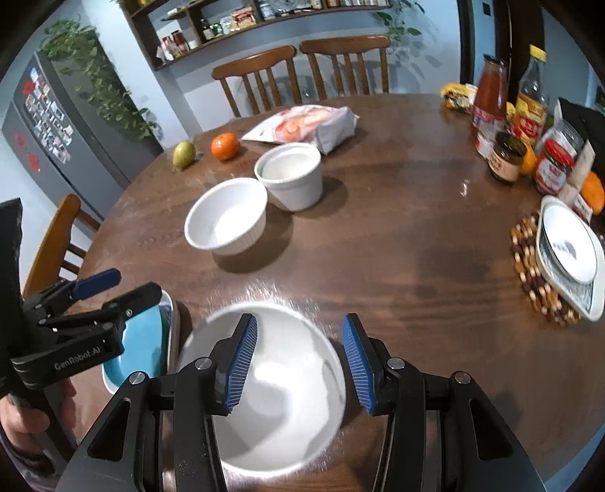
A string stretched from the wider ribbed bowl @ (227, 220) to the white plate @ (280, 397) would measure 24.3 cm.
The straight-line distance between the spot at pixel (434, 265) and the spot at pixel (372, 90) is 130.2 cm.
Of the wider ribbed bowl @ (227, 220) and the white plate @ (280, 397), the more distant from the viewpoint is the wider ribbed bowl.
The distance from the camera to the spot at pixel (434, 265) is 22.4 cm.
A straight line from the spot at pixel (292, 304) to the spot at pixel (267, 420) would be 12.1 cm long.
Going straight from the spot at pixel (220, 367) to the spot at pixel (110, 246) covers 53.1 cm.
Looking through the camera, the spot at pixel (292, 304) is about 24.0 cm away.
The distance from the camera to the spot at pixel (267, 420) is 17.6 cm.
